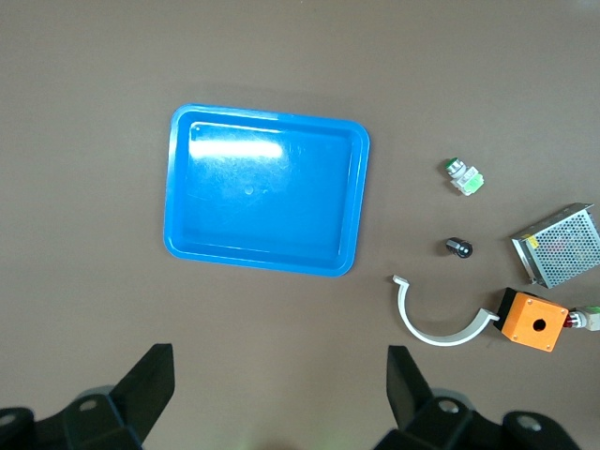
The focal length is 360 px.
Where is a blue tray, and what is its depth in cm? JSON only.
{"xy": [265, 187], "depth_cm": 64.2}
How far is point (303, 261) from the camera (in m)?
0.647
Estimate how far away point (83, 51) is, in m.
0.621
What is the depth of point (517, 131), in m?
0.617
